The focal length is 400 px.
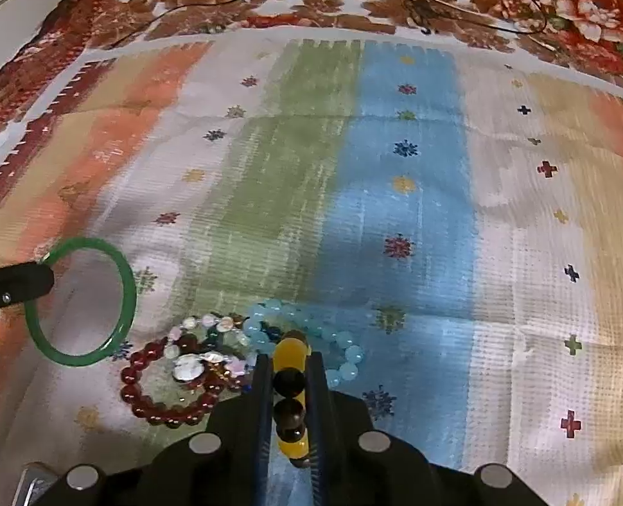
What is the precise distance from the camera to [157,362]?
0.834 feet

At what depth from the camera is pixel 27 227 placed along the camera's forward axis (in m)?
0.345

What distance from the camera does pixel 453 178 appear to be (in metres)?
0.328

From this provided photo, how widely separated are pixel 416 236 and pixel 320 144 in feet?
0.446

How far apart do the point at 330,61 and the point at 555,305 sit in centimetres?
38.5

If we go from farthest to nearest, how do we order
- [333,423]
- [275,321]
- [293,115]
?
[293,115] → [275,321] → [333,423]

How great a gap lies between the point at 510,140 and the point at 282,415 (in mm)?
366

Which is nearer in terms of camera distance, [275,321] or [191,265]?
[275,321]

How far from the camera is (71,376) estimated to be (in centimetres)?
24.9

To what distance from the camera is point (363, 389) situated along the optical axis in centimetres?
23.8

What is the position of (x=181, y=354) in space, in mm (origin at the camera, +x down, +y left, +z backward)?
(69, 89, -255)

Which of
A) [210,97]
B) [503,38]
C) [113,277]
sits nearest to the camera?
[113,277]

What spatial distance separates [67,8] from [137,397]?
39.96 inches

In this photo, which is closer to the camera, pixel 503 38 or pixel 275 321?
pixel 275 321

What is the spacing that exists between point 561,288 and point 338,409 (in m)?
0.250

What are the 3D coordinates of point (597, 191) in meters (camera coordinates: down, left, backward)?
(-0.063, -0.281, -0.309)

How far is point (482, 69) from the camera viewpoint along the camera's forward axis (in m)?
0.443

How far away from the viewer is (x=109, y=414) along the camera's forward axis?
0.234m

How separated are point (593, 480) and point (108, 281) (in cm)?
39.6

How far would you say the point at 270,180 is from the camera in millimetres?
343

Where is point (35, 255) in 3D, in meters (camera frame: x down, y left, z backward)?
(-0.001, 0.274, -0.323)

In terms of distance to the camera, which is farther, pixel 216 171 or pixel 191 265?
pixel 216 171

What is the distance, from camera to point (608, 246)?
0.274 meters
